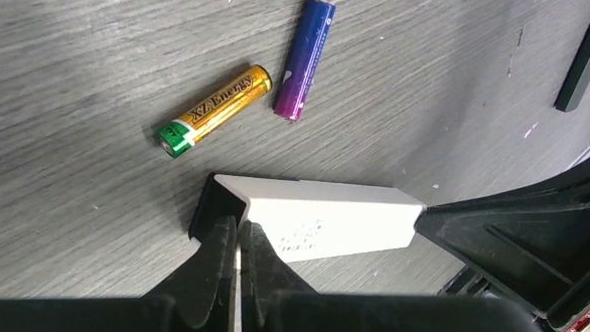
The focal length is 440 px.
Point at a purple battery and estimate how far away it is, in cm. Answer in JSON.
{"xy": [303, 57], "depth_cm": 15.6}
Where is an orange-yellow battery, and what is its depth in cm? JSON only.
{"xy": [214, 110], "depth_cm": 13.9}
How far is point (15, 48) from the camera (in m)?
0.103
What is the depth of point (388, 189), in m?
0.254
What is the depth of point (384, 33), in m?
0.193
